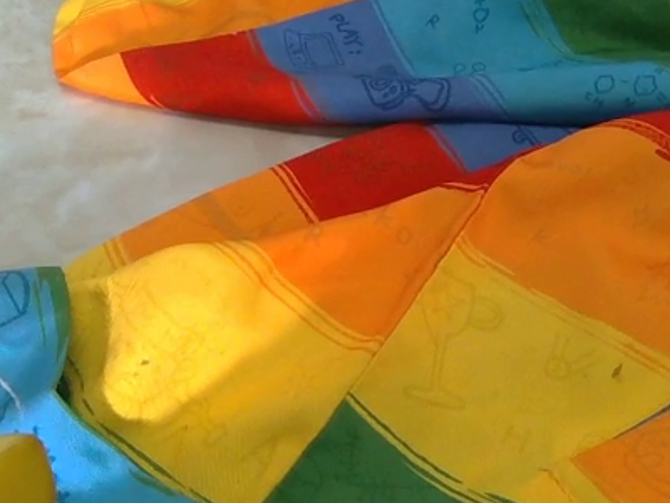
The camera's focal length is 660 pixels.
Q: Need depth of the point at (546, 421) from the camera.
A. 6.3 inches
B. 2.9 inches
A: A
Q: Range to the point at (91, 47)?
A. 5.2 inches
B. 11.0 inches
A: B
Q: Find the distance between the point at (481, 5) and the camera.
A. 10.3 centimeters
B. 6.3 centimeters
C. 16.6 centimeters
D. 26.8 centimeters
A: D
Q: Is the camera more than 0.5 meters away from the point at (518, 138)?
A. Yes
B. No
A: B
